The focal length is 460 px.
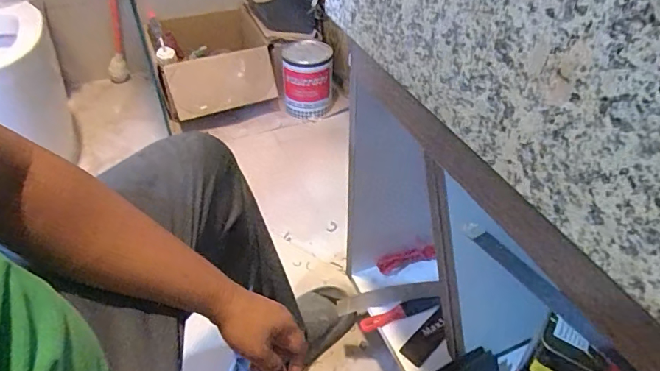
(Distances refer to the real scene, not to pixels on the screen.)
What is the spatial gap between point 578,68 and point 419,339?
0.619m

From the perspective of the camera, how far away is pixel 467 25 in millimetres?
318

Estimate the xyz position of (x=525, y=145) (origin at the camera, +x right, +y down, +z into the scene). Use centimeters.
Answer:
(12.6, -2.6, 29.8)

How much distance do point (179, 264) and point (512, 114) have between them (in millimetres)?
357

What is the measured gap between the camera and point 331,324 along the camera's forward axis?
90.8 cm

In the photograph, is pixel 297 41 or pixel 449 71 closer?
pixel 449 71

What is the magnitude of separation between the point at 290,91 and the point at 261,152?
0.260 metres

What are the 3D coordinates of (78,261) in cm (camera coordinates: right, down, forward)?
(-24.1, 7.3, 44.5)

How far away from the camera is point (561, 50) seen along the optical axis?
0.825 feet

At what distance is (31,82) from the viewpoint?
4.370 feet

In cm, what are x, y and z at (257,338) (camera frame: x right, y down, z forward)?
(-8.1, 17.0, 51.5)

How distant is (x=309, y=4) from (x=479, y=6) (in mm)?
1417

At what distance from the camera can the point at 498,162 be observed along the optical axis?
328mm

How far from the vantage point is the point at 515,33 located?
10.96 inches

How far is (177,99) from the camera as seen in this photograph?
4.883ft

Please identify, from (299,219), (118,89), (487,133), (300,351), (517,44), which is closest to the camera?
(517,44)

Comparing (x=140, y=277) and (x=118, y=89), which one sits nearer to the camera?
(x=140, y=277)

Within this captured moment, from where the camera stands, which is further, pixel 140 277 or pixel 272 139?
pixel 272 139

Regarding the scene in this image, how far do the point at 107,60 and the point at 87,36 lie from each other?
0.337ft

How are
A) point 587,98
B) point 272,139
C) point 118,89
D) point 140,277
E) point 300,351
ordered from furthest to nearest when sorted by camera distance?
1. point 118,89
2. point 272,139
3. point 300,351
4. point 140,277
5. point 587,98

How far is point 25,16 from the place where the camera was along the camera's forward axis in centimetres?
118.8

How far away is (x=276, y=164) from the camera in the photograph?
1.400 meters

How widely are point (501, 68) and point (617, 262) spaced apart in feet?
0.441
